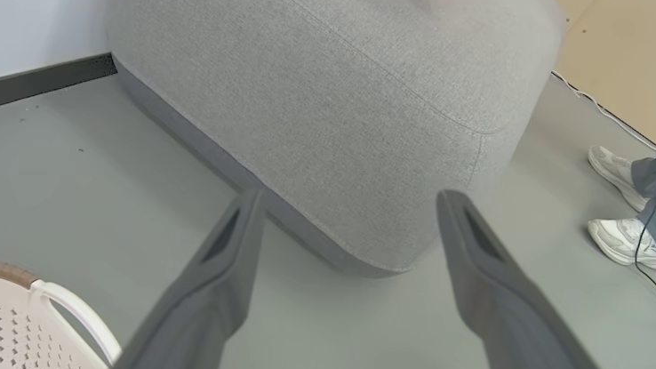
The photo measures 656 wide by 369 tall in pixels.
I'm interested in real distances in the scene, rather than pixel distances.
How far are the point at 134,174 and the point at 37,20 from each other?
237 mm

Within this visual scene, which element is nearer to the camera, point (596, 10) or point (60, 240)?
point (60, 240)

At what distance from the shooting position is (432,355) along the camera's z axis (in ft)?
2.07

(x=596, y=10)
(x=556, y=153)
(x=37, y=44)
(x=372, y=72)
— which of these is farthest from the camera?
(x=596, y=10)

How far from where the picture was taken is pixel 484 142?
44.7 cm

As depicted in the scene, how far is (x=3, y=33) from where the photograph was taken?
1.801 ft

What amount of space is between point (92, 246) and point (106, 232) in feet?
0.08

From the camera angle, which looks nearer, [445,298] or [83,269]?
[83,269]

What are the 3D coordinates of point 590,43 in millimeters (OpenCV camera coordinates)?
(1050, -559, 1618)

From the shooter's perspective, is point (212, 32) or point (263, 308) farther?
point (263, 308)

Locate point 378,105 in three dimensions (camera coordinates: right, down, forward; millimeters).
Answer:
(53, -81, 444)

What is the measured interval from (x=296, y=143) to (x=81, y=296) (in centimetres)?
28.7

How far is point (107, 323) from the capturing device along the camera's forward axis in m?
0.50

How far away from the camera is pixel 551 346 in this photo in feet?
0.21

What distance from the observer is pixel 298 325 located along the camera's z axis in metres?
0.58

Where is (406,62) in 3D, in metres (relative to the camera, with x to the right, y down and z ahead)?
(0.083, -0.126, 0.441)

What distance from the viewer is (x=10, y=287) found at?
1.155ft

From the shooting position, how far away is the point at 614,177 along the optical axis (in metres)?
1.23

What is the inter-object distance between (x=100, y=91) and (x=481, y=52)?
584 mm

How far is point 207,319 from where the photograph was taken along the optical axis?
0.259ft

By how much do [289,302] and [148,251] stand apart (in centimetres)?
19.0

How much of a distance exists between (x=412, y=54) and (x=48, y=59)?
52.6 cm

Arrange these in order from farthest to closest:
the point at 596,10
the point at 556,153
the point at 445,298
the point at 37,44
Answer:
the point at 596,10 > the point at 556,153 > the point at 445,298 > the point at 37,44
